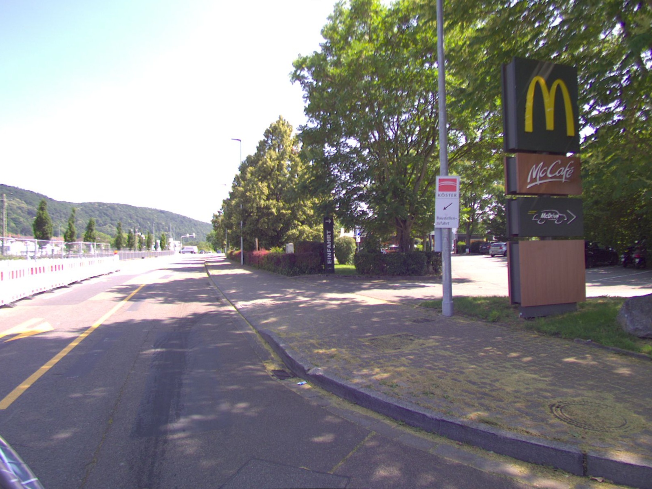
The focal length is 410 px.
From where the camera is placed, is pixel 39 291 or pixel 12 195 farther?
pixel 12 195

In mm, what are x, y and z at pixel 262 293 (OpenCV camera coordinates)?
(-2193, 1643, 13984)

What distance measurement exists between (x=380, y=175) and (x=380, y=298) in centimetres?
731

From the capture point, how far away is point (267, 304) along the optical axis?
1121 centimetres

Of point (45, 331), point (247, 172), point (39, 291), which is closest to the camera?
point (45, 331)

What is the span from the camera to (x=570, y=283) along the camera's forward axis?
712 cm

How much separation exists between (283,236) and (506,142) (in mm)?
28332

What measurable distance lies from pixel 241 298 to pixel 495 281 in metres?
10.4

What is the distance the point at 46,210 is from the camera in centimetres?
3614

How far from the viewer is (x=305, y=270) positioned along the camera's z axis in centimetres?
1905

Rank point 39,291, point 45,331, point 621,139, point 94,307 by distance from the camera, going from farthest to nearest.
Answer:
point 39,291 > point 94,307 > point 45,331 > point 621,139

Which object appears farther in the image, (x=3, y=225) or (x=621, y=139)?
(x=3, y=225)

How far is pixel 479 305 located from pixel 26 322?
9605 mm

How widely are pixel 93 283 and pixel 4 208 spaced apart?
157ft

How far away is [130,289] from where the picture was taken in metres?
16.2

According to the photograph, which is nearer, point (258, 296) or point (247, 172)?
point (258, 296)

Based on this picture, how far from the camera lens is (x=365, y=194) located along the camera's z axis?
734 inches

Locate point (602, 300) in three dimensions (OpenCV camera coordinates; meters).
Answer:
(5.28, 1.05, 7.87)

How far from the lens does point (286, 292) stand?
14037 mm

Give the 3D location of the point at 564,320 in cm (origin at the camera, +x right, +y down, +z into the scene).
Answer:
(381, 118, 656)

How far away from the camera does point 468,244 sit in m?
58.1

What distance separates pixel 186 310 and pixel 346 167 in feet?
36.7

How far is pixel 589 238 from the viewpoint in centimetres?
736
